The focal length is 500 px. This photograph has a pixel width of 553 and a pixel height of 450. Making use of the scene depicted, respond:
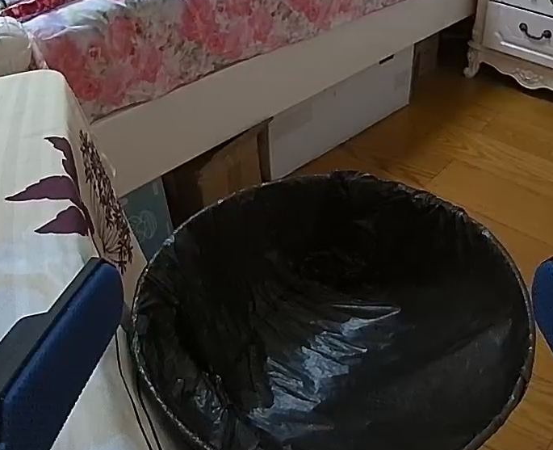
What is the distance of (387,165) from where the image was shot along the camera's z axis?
138.4cm

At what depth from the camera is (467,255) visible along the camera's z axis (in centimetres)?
37.6

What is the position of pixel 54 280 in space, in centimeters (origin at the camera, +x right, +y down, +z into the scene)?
(-12.4, 3.6, 26.0)

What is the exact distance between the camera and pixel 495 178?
1314mm

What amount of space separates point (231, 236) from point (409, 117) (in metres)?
1.309

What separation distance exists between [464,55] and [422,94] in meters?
0.350

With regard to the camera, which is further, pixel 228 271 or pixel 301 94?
pixel 301 94

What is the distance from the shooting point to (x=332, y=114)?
1363 mm

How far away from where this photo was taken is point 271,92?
109.5cm

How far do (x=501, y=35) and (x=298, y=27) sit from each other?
974 millimetres

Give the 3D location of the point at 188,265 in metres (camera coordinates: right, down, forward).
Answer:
(-0.067, 0.032, 0.376)

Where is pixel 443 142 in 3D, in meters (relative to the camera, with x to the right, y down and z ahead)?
(0.513, -0.245, 1.460)

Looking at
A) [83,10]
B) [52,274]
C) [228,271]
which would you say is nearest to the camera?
[52,274]

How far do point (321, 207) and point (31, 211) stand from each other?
0.241 metres

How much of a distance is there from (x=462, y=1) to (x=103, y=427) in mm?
1778

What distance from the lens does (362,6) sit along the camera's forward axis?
1164 mm

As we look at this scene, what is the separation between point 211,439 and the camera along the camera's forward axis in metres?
0.293

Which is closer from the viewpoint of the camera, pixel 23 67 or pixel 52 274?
pixel 52 274

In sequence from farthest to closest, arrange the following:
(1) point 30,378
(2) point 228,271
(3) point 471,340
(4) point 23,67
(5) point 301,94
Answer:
(5) point 301,94, (4) point 23,67, (2) point 228,271, (3) point 471,340, (1) point 30,378

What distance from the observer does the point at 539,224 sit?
1.164 meters

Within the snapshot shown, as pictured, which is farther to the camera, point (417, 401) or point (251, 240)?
point (251, 240)

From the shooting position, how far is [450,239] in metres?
0.389

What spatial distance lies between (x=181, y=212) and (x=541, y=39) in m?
1.339
